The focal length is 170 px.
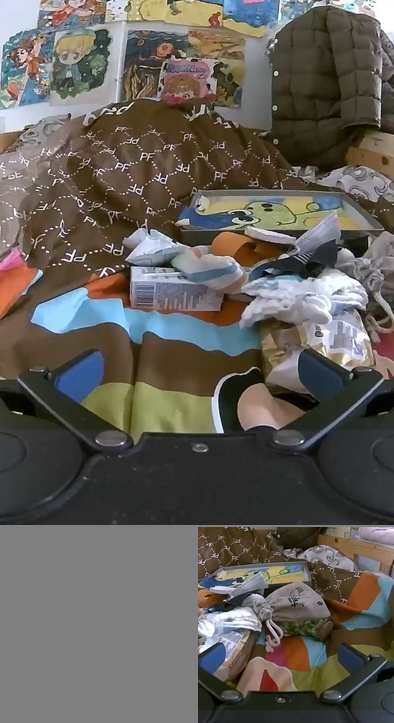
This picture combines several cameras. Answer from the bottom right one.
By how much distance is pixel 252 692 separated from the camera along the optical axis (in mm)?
63

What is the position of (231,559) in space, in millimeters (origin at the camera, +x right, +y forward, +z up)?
(-268, 644, 272)

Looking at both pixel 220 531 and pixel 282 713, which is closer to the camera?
pixel 282 713

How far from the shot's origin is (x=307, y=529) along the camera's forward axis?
2.563 feet

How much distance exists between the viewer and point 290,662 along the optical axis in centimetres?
30.2

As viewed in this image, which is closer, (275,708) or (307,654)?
(275,708)

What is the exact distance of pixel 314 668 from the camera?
0.299 meters

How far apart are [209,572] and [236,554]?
149 millimetres

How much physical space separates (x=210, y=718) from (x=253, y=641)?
27.2 centimetres

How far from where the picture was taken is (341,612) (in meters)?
0.426

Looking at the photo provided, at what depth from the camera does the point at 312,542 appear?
0.786 meters

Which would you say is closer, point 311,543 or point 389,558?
point 389,558

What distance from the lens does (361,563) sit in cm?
59.2

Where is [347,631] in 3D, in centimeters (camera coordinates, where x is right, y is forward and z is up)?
(11.8, 37.9, -1.7)

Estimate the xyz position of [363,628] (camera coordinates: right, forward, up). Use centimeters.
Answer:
(16.1, 38.6, -1.0)

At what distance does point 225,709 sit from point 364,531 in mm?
722

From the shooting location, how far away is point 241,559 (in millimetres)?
665

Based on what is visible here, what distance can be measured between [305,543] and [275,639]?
0.654m

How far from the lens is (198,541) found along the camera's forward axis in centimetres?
62.6

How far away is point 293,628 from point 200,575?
0.457m

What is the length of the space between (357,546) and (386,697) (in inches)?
27.08

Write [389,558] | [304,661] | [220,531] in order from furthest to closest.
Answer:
[220,531]
[389,558]
[304,661]

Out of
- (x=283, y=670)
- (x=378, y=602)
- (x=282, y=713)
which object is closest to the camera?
(x=282, y=713)
